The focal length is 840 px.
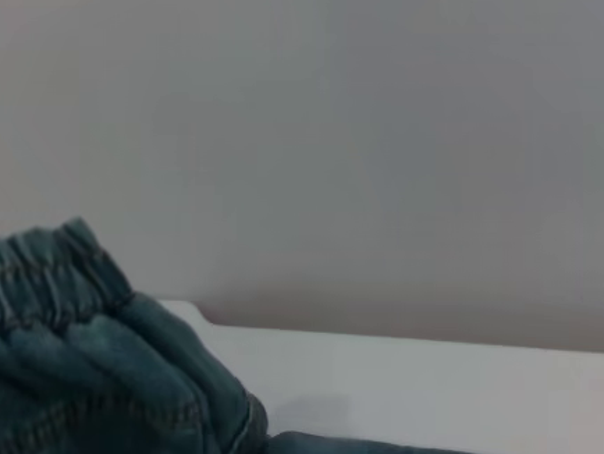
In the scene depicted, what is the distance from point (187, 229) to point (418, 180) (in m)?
0.182

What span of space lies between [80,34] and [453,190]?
23.5 cm

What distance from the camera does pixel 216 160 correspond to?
489 mm

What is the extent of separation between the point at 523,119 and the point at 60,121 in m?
0.308

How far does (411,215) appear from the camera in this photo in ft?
1.436

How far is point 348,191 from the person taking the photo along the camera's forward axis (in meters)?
0.449

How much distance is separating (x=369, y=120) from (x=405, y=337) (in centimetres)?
14.4

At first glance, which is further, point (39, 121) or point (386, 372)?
point (39, 121)

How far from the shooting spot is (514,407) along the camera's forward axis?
1.278 feet

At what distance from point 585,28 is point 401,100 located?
0.092m

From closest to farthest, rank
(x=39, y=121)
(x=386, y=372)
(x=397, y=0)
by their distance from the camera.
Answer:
(x=397, y=0) → (x=386, y=372) → (x=39, y=121)

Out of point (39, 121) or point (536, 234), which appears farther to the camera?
point (39, 121)

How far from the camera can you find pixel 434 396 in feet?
1.367

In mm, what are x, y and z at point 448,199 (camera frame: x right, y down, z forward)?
(72, -13, 419)

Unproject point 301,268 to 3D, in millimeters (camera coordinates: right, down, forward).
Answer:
(0, 25, 507)

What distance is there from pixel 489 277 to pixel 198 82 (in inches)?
7.33

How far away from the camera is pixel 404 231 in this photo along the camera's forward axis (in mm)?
447

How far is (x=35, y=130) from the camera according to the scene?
563 millimetres

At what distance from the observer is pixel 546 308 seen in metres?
0.430

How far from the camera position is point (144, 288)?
61.4cm

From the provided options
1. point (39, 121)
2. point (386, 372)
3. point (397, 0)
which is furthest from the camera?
point (39, 121)

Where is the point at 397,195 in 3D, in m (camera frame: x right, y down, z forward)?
(0.049, -0.016, 0.434)
